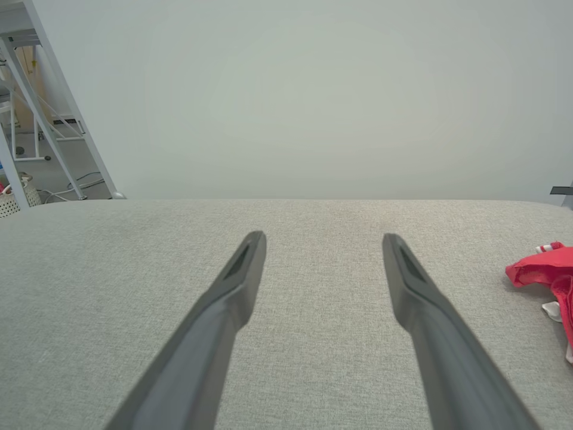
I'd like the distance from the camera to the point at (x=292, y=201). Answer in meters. approximately 0.512 m
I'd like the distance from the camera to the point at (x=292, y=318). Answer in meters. approximately 0.292 m
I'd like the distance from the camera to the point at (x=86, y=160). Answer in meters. approximately 2.093 m
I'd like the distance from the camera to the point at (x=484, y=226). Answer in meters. approximately 0.388 m
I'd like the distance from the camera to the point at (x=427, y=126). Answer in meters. approximately 0.593 m
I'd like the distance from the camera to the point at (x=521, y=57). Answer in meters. approximately 0.484 m
